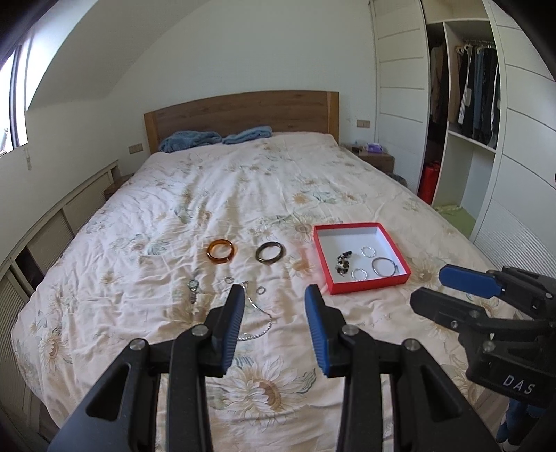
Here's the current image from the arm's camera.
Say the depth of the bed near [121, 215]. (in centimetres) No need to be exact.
About 81 cm.
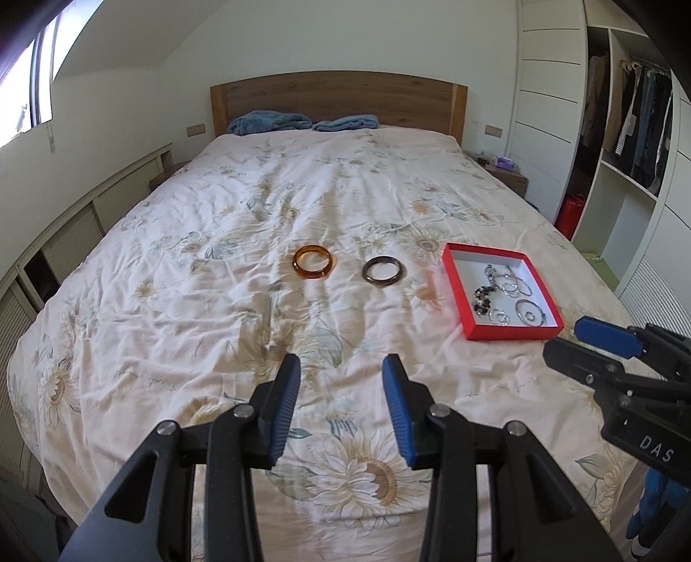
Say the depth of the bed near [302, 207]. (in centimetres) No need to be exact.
About 68 cm.
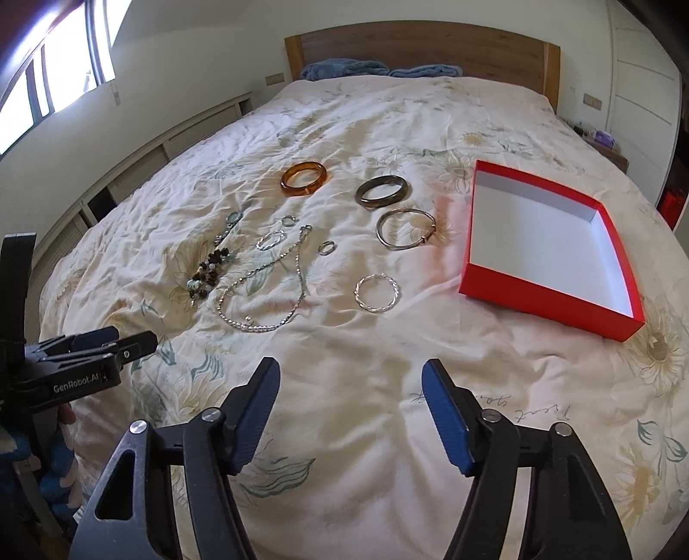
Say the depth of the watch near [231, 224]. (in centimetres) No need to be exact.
About 34 cm.
